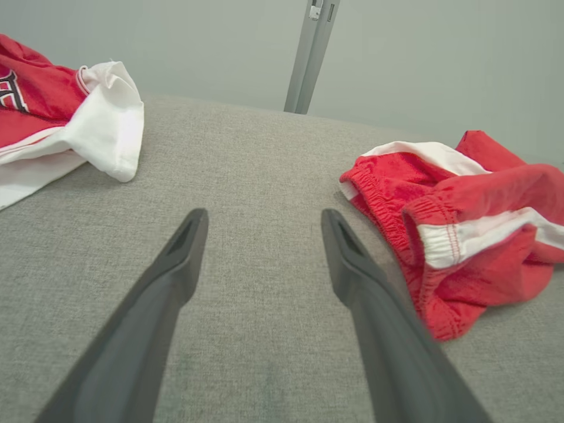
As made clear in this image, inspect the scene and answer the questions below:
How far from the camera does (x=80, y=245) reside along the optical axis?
0.177 m

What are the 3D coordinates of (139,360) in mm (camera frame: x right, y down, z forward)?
(-30, 32, 59)

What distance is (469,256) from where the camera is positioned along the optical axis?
0.545ft

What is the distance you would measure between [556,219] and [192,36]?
2.276 ft

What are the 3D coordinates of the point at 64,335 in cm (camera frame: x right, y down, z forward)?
(-11.5, 6.6, 14.2)

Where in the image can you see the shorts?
[467, 235]

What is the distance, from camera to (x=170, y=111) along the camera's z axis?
347 millimetres

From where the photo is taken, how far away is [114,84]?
22.5cm

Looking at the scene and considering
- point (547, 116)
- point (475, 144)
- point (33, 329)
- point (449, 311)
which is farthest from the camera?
point (547, 116)

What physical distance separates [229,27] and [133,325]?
2.332 feet

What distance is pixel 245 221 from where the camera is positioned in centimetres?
22.6

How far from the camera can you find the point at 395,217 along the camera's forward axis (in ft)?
0.797

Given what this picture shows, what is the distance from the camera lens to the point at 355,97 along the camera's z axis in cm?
77.2

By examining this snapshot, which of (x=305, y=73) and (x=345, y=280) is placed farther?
(x=305, y=73)

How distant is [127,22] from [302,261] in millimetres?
676

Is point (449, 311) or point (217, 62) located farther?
point (217, 62)

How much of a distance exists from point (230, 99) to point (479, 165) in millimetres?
596

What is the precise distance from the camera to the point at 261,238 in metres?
0.217
